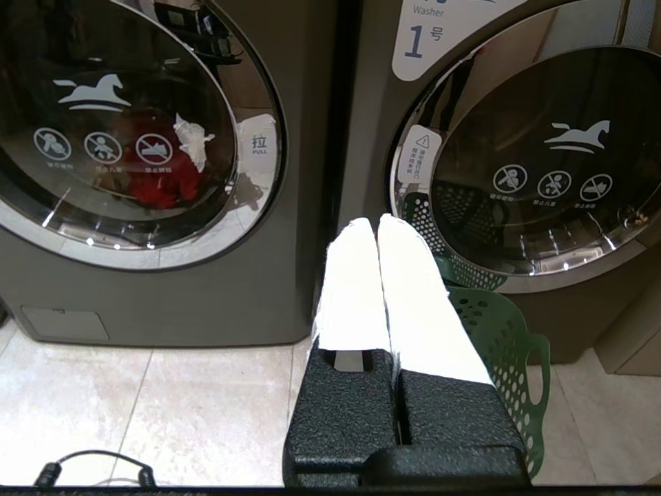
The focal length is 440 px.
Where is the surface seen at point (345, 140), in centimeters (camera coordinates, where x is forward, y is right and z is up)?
(69.1, 2.4, 16.7)

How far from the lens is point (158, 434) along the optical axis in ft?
3.049

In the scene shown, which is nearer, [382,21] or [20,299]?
[382,21]

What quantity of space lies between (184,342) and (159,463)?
263mm

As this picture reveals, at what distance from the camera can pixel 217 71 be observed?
1.993 ft

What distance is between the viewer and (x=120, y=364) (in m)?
1.033

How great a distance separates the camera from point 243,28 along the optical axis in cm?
56.7

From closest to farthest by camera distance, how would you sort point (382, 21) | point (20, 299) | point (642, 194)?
point (382, 21) < point (642, 194) < point (20, 299)

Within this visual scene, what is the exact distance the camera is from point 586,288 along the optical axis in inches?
34.74

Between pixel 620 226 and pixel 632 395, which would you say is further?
pixel 632 395

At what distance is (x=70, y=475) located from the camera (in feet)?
2.812

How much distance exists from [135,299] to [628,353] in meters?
1.145

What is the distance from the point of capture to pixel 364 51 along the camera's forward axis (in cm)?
58.1

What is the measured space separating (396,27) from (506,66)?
0.154 m

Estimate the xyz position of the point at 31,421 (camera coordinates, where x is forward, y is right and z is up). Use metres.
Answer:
(0.927, -0.618, -0.359)

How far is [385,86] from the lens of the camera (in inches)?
23.74

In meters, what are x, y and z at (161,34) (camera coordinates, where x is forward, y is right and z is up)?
(0.573, -0.216, 0.274)

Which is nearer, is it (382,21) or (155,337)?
(382,21)

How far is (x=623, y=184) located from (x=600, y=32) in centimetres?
27.6

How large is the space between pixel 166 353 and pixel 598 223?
3.124 ft

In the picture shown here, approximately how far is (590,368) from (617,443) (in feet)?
0.626

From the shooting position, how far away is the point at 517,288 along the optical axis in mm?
859

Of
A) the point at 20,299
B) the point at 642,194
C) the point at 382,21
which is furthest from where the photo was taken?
the point at 20,299
